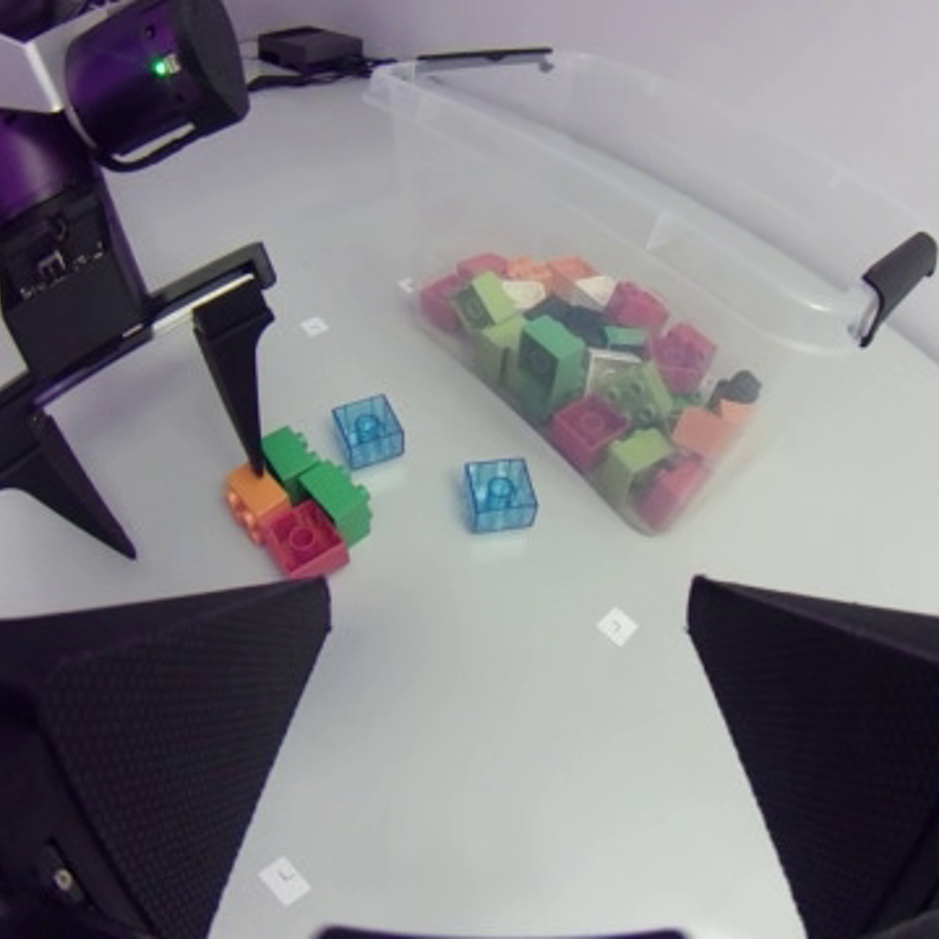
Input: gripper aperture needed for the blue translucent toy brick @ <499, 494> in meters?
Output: approximately 0.033 m
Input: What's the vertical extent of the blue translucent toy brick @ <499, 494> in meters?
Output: approximately 0.024 m
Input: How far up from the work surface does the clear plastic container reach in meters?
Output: approximately 0.179 m
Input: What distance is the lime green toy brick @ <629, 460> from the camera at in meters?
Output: approximately 0.290 m
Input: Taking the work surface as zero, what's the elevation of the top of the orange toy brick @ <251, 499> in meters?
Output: approximately 0.032 m
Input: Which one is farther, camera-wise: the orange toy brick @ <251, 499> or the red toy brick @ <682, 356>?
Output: the orange toy brick
